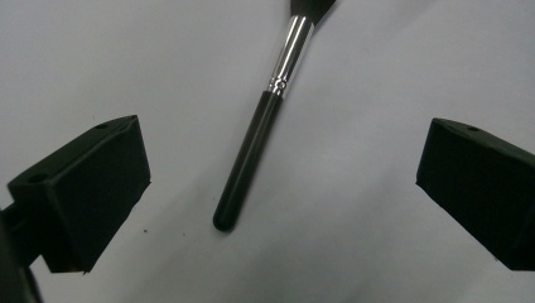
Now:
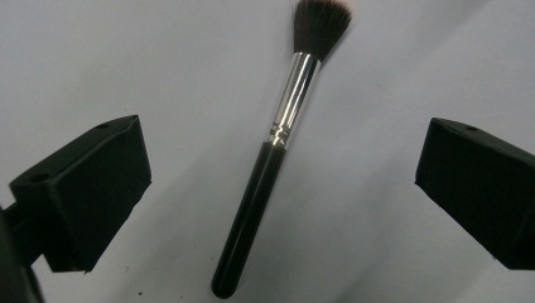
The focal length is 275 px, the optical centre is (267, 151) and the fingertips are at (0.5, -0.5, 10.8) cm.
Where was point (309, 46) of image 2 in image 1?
[305, 9]
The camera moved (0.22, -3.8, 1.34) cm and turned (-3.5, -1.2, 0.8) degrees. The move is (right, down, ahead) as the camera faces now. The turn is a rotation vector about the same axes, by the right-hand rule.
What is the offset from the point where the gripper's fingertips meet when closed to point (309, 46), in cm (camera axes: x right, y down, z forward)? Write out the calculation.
In image 1: (305, 9)
Lens distortion: small
Corrected for the turn = (305, 9) rotated by (3.5, 1.2, -0.8) degrees = (310, -14)
Parallax in y = -14 - 46 = -60 px
Pixels from centre = -14 - 151 = -165 px
Depth = (focal length * move down - pixels from centre * move ahead) / parallax = (275 * (-3.8) - (-165) * 1.34) / (-60) = (-1045 - (-221.1)) / (-60) = -823.9 / (-60) = 13.7 cm
Right of the camera = (x - centre x) * depth / focal length = (309 - 267) * 13.7 / 275 = 2.1 cm
Down from the camera = (y - centre y) * depth / focal length = (46 - 151) * 13.7 / 275 = -5.2 cm
Offset = (right, down, depth) - fingertips = (2.1, -5.2, 13.7) - (0.5, -0.5, 10.8) = (1.6, -4.7, 2.9) cm
Between the fingers? no
